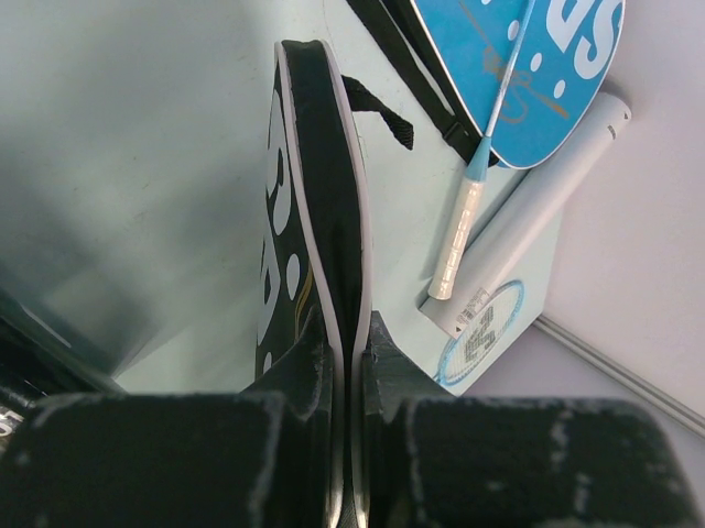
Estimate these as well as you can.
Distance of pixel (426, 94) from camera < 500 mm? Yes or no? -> yes
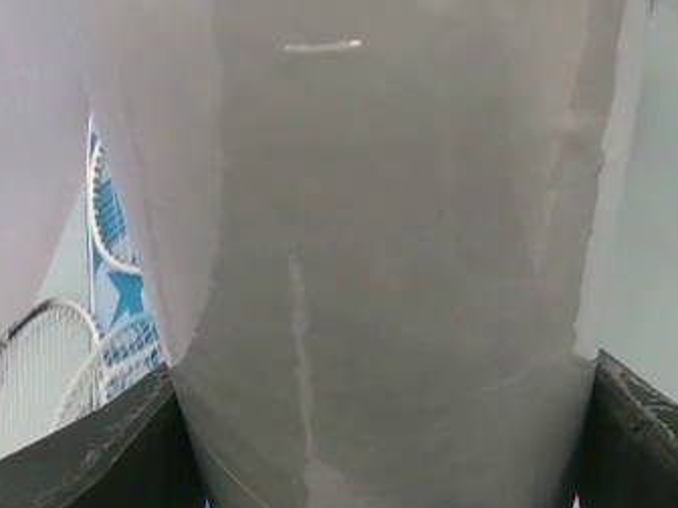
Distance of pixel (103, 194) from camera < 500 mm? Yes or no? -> no
